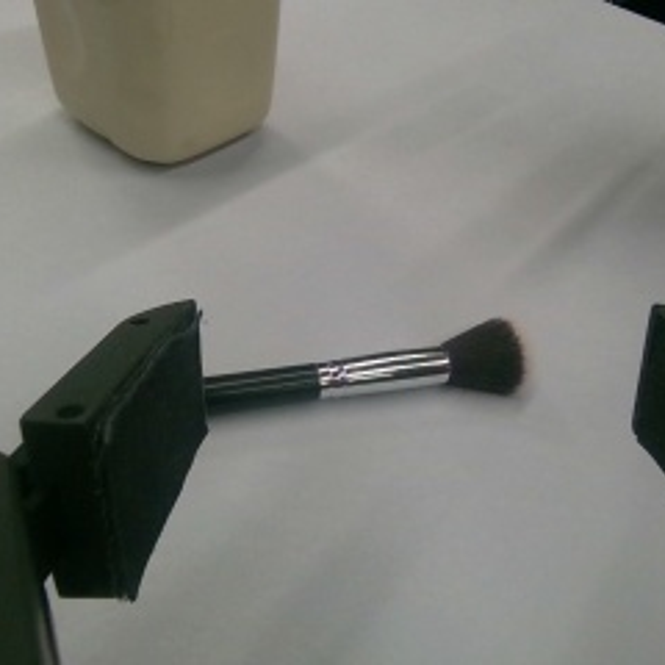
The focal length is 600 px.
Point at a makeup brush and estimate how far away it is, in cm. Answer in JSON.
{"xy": [475, 361], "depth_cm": 20.8}
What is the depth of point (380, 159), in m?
0.307
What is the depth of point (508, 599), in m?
0.170
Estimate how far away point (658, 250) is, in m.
0.297
